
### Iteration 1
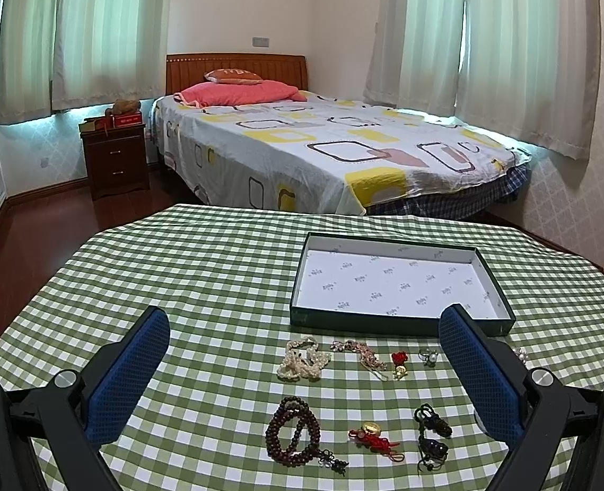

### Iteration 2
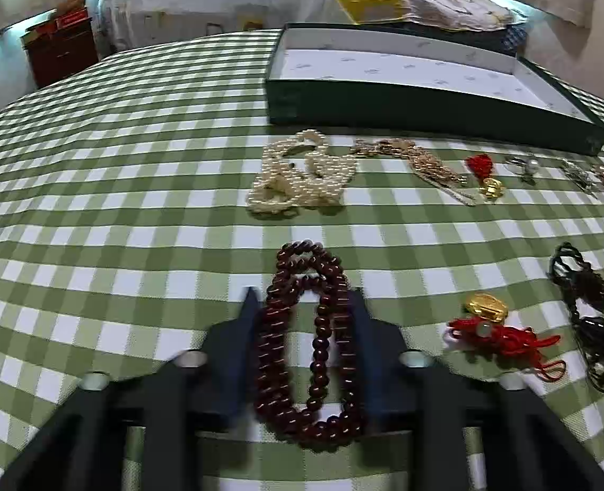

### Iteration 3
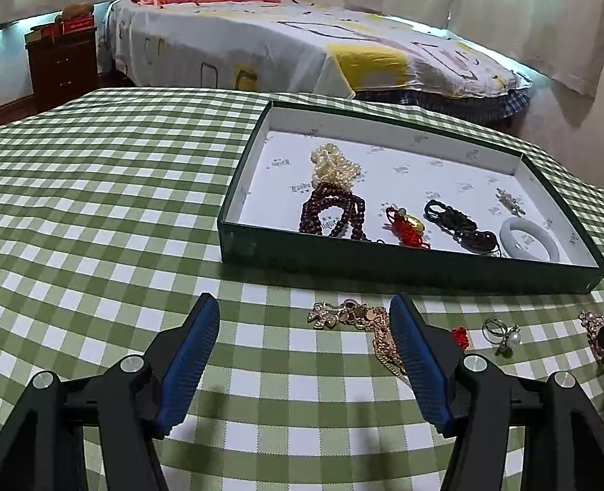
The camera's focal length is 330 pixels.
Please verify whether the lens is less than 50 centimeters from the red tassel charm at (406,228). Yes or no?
Yes

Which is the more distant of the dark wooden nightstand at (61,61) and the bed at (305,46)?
The dark wooden nightstand

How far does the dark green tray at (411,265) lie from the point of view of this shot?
19 centimeters

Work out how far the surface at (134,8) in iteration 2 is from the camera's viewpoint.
105 centimeters

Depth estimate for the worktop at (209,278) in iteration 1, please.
52 centimeters

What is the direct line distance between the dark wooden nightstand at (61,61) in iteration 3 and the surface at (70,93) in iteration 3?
23 centimeters

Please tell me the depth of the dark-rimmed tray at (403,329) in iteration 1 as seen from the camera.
42 centimeters

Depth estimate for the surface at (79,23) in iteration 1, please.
146 centimeters

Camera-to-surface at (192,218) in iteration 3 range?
23 centimeters

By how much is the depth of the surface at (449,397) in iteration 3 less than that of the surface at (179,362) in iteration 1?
30 centimeters

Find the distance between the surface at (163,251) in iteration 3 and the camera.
21 centimeters

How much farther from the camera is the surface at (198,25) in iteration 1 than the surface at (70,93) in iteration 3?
66 centimeters

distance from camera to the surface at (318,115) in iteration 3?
34 centimeters

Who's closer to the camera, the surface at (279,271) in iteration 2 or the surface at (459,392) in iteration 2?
The surface at (459,392) in iteration 2

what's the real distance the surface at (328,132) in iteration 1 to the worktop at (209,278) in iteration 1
92 centimeters

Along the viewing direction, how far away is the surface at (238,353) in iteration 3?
16 centimeters

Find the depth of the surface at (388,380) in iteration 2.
7 centimeters

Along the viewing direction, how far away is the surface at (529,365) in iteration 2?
11 centimeters

